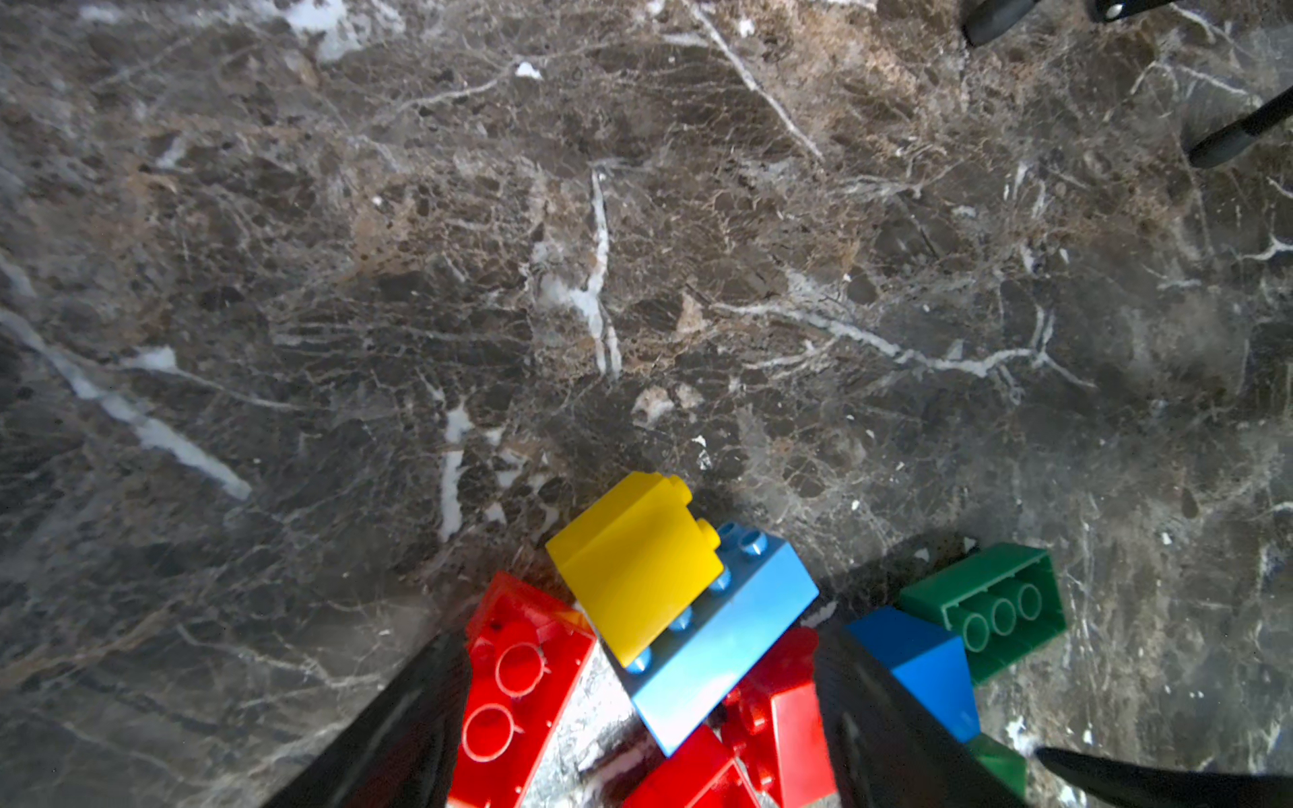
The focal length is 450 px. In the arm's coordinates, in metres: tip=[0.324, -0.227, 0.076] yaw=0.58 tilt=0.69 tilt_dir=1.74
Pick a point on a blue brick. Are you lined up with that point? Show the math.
Blue brick: at (707, 652)
Where the gripper would land if it went straight down: (601, 607)
Offset right in the picture ~ 0.031 m
Offset up in the picture ~ -0.014 m
Picture right, in the arm's axes = (cos(yaw), sin(yaw)) = (cos(0.58), sin(0.58)) = (0.836, 0.548)
Picture up, in the arm's axes = (-sin(yaw), cos(yaw)) = (-0.548, 0.836)
Move = offset right * picture right + offset up * picture up = 0.031 * (0.836, 0.548) + (-0.014) * (-0.548, 0.836) = (0.034, 0.005) m
Target = tip + move = (0.324, -0.227) + (0.034, 0.005) = (0.358, -0.222) m
Length of the move = sqrt(0.034**2 + 0.005**2) = 0.034 m
Lined up (within 0.02 m)? 0.034 >= 0.02, so no
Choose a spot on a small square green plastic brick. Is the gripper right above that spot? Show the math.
Small square green plastic brick: at (990, 598)
Where the gripper would land if it went straight down: (601, 607)
Offset right in the picture ~ 0.163 m
Offset up in the picture ~ -0.015 m
Picture right, in the arm's axes = (cos(yaw), sin(yaw)) = (cos(0.58), sin(0.58)) = (0.836, 0.548)
Picture up, in the arm's axes = (-sin(yaw), cos(yaw)) = (-0.548, 0.836)
Move = offset right * picture right + offset up * picture up = 0.163 * (0.836, 0.548) + (-0.015) * (-0.548, 0.836) = (0.144, 0.077) m
Target = tip + move = (0.324, -0.227) + (0.144, 0.077) = (0.468, -0.150) m
Length of the move = sqrt(0.144**2 + 0.077**2) = 0.163 m
Lined up (within 0.02 m)? 0.163 >= 0.02, so no
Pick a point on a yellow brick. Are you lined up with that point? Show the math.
Yellow brick: at (635, 557)
Where the gripper would land if it went straight down: (601, 607)
Offset right in the picture ~ 0.009 m
Offset up in the picture ~ 0.012 m
Picture right, in the arm's axes = (cos(yaw), sin(yaw)) = (cos(0.58), sin(0.58)) = (0.836, 0.548)
Picture up, in the arm's axes = (-sin(yaw), cos(yaw)) = (-0.548, 0.836)
Move = offset right * picture right + offset up * picture up = 0.009 * (0.836, 0.548) + 0.012 * (-0.548, 0.836) = (0.001, 0.015) m
Target = tip + move = (0.324, -0.227) + (0.001, 0.015) = (0.325, -0.212) m
Length of the move = sqrt(0.001**2 + 0.015**2) = 0.015 m
Lined up (within 0.02 m)? 0.015 < 0.02, so yes
